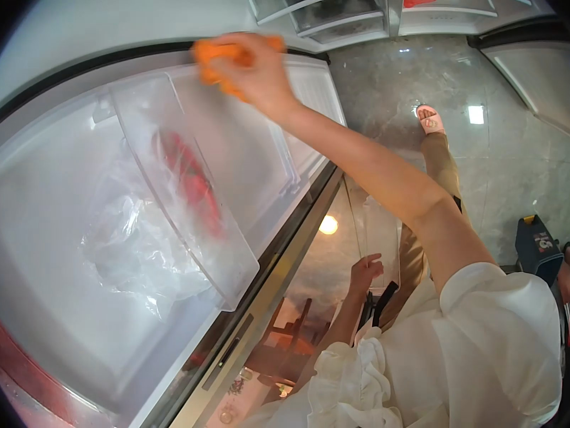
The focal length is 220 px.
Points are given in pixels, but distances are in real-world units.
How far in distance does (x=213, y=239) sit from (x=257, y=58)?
0.217 meters

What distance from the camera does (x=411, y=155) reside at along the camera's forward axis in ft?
3.133

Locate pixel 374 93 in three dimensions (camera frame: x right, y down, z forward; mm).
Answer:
(413, -568, 846)

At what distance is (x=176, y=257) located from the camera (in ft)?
0.596

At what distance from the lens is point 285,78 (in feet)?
0.751

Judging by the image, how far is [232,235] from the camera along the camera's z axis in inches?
9.37

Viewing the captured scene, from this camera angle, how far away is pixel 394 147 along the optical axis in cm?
95.7

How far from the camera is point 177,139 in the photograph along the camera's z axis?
0.596 ft

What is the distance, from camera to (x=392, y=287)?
439 millimetres

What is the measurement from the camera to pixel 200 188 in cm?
20.3

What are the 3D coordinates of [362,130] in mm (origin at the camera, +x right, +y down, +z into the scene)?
(376, -412, 962)

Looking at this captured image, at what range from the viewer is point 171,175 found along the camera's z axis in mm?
176

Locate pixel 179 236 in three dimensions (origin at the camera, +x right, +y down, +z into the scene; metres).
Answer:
(-0.093, 0.019, 0.177)
